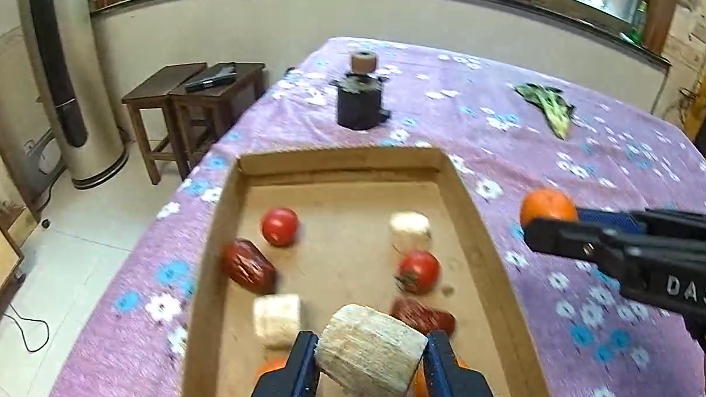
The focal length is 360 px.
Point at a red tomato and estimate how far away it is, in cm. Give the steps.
Location: (279, 222)
Endpoints: (280, 208), (280, 246)
Size in the image = 246 - 208 = 38 px
Actual size ≈ 3.0 cm
Depth = focal length × actual size / size in the image = 360 × 3.0 / 38 = 28.4 cm
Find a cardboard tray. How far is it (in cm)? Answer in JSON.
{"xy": [344, 193], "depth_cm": 33.7}
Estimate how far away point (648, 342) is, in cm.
24.3
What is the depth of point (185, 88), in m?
1.141
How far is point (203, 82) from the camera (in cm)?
116.5
